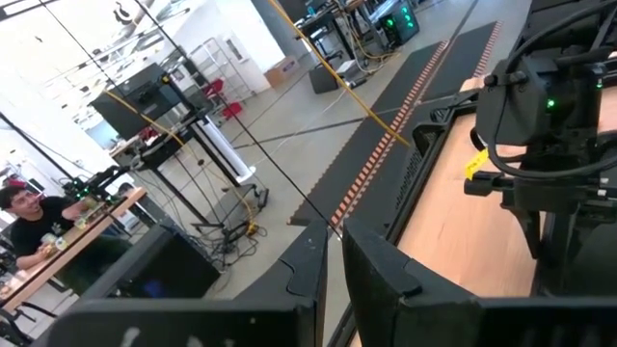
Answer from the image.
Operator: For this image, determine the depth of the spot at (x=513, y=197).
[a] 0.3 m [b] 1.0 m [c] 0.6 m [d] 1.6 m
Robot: [a]
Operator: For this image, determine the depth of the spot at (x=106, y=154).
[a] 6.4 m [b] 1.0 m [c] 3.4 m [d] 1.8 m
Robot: [c]
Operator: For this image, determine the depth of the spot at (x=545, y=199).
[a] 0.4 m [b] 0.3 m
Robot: [b]
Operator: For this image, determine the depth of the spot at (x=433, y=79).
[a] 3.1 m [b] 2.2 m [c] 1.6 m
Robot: [a]
